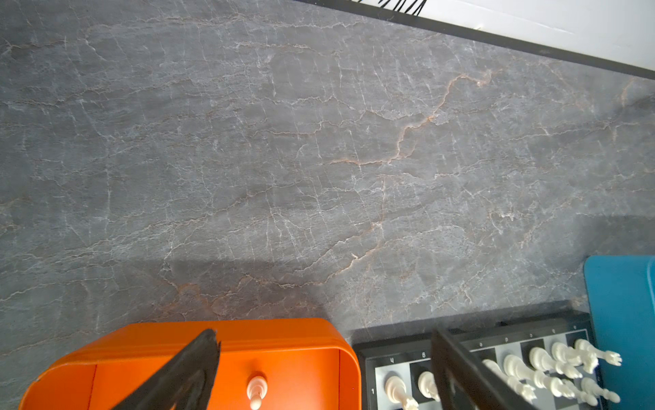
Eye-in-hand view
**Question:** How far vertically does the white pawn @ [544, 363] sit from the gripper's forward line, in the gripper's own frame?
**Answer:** The up/down move of the end effector in its own frame that lines it up with the white pawn @ [544, 363] is 13.7 cm down.

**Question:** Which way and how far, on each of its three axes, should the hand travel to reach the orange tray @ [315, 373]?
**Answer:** Your fingertips get to the orange tray @ [315, 373] if you move the hand 0.8 cm left, 11.8 cm down and 5.5 cm forward.

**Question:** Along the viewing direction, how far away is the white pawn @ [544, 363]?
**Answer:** The image puts the white pawn @ [544, 363] at a depth of 22.1 cm.

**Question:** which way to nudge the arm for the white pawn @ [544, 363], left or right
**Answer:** Relative to the gripper, the white pawn @ [544, 363] is on the right.

